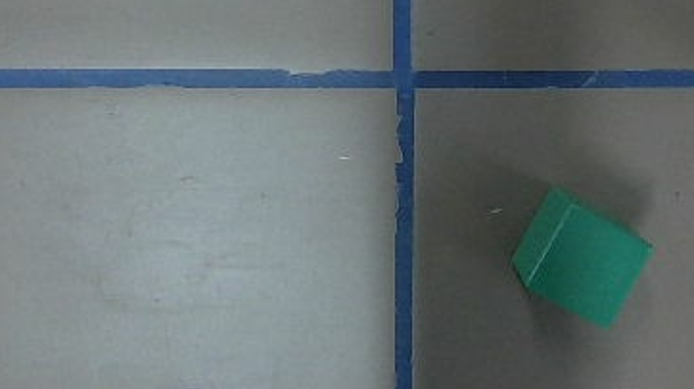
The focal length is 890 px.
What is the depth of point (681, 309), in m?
0.507
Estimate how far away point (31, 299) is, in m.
0.493
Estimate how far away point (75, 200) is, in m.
0.488
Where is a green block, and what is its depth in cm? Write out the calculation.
Location: (579, 261)
Edge pixels: (527, 229), (631, 286)
Size in the image = √((631 - 527)² + (286 - 229)²) = 119 px
Real size ≈ 6.1 cm
Depth = focal length × real size / size in the image = 890 × 6.1 / 119 = 45.6 cm
